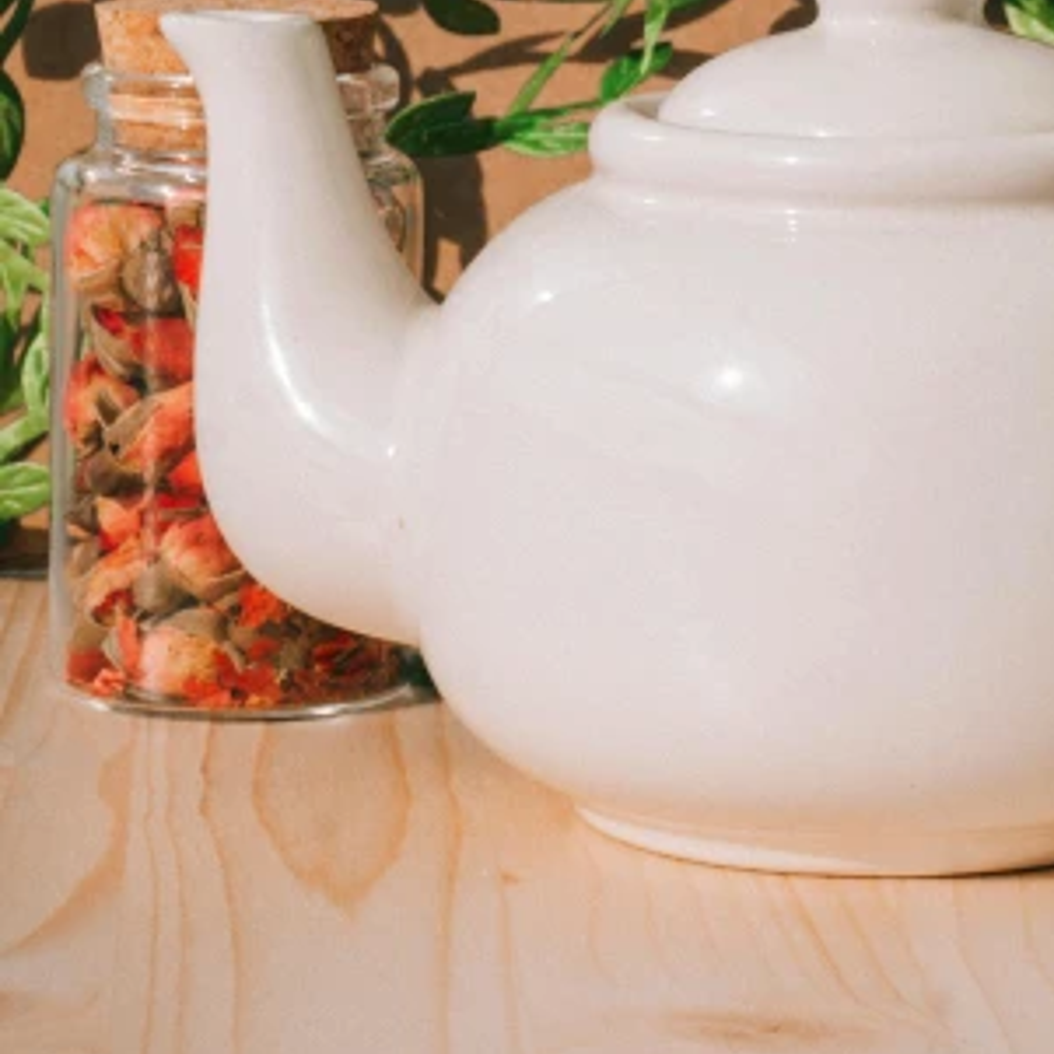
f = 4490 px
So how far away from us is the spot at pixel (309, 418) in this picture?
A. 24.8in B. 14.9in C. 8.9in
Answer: A
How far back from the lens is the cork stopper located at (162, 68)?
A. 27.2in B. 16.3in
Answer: A
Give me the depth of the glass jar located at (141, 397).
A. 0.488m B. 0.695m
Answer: B
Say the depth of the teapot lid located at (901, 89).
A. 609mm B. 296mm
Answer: A
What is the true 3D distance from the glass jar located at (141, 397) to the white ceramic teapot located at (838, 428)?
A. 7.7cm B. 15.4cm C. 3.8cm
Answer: B
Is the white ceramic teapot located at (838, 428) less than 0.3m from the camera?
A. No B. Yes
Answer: A
